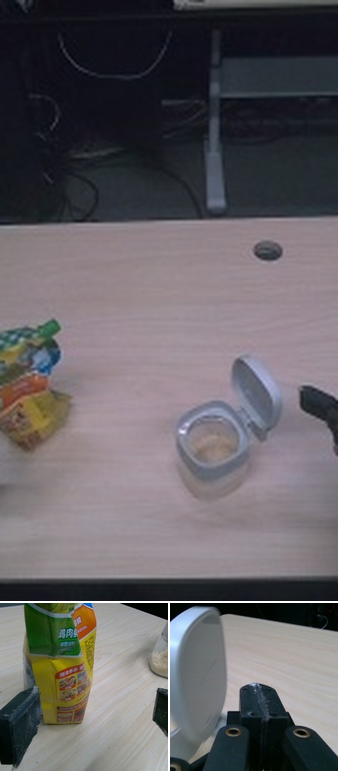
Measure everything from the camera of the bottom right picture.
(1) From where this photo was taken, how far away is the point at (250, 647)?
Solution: 484 millimetres
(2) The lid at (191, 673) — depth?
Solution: 112 millimetres
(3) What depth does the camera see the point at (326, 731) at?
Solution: 266 millimetres
